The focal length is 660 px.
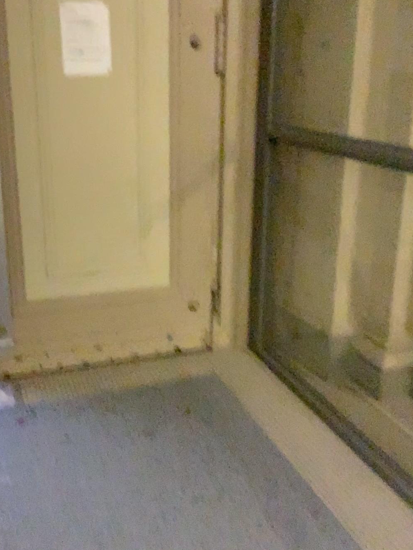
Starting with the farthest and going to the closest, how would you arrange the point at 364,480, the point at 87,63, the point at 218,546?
the point at 87,63 → the point at 364,480 → the point at 218,546

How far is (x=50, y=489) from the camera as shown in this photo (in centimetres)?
238

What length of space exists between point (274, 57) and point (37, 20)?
3.50 ft

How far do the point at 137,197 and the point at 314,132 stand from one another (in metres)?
0.88

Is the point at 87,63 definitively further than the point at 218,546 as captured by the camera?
Yes

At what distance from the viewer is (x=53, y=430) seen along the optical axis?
2772mm

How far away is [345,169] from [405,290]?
23.4 inches

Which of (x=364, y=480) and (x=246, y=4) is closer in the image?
(x=364, y=480)

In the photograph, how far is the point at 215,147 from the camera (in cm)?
312

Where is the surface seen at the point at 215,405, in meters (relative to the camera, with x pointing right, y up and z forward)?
(0.04, -0.59, 2.99)

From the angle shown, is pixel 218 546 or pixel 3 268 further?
pixel 3 268

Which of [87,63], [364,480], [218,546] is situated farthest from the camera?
[87,63]

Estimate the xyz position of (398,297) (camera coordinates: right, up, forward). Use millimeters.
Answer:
(848, -96, 2925)

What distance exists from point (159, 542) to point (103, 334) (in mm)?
1237

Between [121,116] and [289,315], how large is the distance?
127 centimetres

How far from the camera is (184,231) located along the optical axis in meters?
3.17

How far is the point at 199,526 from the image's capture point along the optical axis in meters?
2.20

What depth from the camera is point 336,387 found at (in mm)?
3138

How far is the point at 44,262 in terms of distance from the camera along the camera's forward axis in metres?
2.99

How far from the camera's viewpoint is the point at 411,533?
219 centimetres

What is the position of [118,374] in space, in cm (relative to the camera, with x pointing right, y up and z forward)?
(-42, -48, 320)

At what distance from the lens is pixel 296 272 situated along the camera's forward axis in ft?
10.7

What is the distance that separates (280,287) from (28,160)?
1.35 metres
